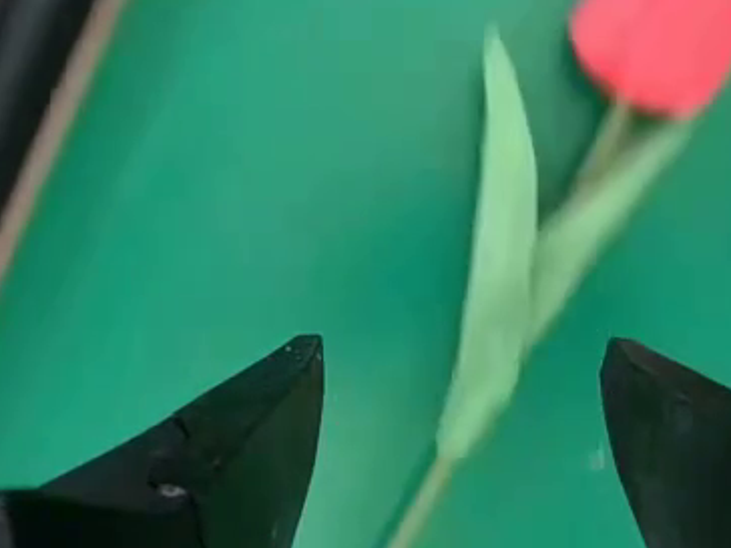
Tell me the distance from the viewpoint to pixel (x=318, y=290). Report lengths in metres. ~0.18 m
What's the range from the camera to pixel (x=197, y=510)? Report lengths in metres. ~0.06 m
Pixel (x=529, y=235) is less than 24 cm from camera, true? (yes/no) yes
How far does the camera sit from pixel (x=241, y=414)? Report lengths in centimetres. ~8 cm
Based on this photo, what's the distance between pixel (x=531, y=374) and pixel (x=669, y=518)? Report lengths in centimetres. ~9 cm
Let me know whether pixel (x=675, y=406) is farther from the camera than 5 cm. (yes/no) yes
